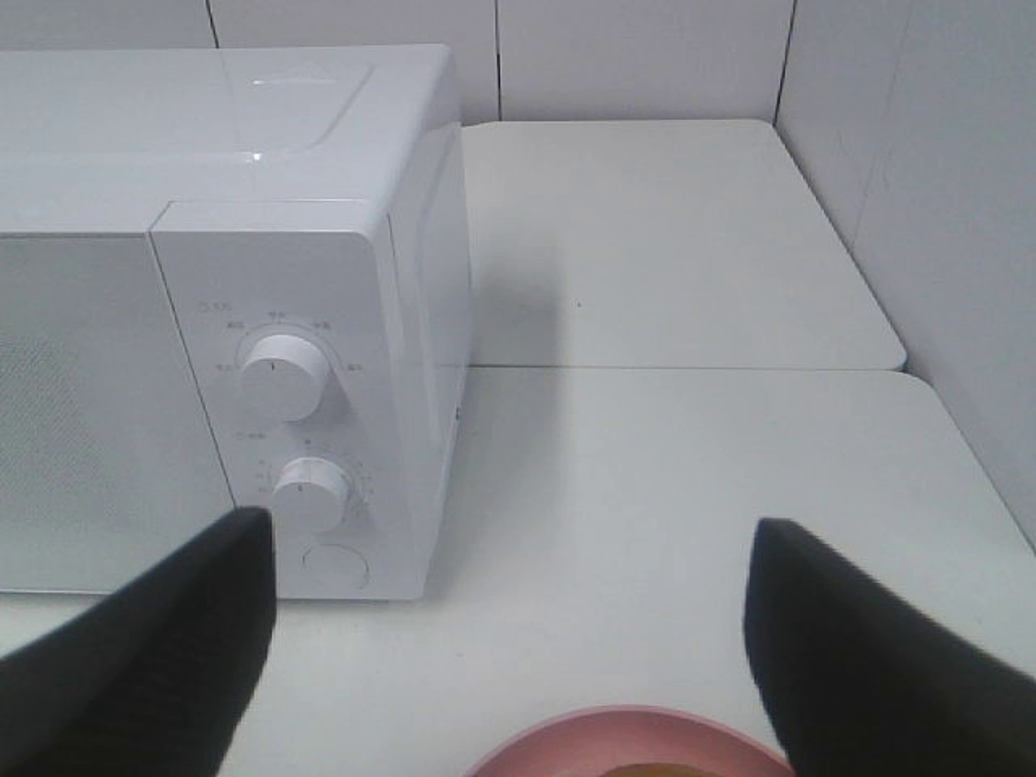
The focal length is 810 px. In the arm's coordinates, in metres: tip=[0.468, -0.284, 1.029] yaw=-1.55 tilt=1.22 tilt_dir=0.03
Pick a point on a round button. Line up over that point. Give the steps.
Round button: at (285, 371)
Where the gripper would land: below the picture
Offset right in the picture ≈ -0.098 m
Offset up in the picture ≈ 0.197 m
Picture right, in the arm's axes = (cos(yaw), sin(yaw)) = (cos(-1.55), sin(-1.55)) = (0.021, -1.000)
Picture up, in the arm's axes = (-sin(yaw), cos(yaw)) = (1.000, 0.021)
Move = offset right × picture right + offset up × picture up = -0.098 × (0.021, -1.000) + 0.197 × (1.000, 0.021) = (0.195, 0.102) m
Goal = tip + move = (0.468, -0.284) + (0.195, 0.102) = (0.663, -0.182) m
Distance to move = √(0.195² + 0.102²) = 0.220 m
Lined up already (within 0.02 m)? 0.220 ≥ 0.02, so no
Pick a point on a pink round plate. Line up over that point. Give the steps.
Pink round plate: at (585, 743)
Where the gripper would land: below the picture
Offset right in the picture ≈ 0.035 m
Offset up in the picture ≈ 0.096 m
Picture right, in the arm's axes = (cos(yaw), sin(yaw)) = (cos(-1.55), sin(-1.55)) = (0.021, -1.000)
Picture up, in the arm's axes = (-sin(yaw), cos(yaw)) = (1.000, 0.021)
Move = offset right × picture right + offset up × picture up = 0.035 × (0.021, -1.000) + 0.096 × (1.000, 0.021) = (0.097, -0.033) m
Goal = tip + move = (0.468, -0.284) + (0.097, -0.033) = (0.565, -0.317) m
Distance to move = √(0.097² + (-0.033)²) = 0.102 m
Lined up already (within 0.02 m)? 0.102 ≥ 0.02, so no
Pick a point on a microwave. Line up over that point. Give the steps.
Microwave: at (235, 271)
Where the gripper would land: below the picture
Offset right in the picture ≈ -0.116 m
Offset up in the picture ≈ 0.215 m
Picture right, in the arm's axes = (cos(yaw), sin(yaw)) = (cos(-1.55), sin(-1.55)) = (0.021, -1.000)
Picture up, in the arm's axes = (-sin(yaw), cos(yaw)) = (1.000, 0.021)
Move = offset right × picture right + offset up × picture up = -0.116 × (0.021, -1.000) + 0.215 × (1.000, 0.021) = (0.213, 0.121) m
Goal = tip + move = (0.468, -0.284) + (0.213, 0.121) = (0.681, -0.163) m
Distance to move = √(0.213² + 0.121²) = 0.245 m
Lined up already (within 0.02 m)? 0.245 ≥ 0.02, so no
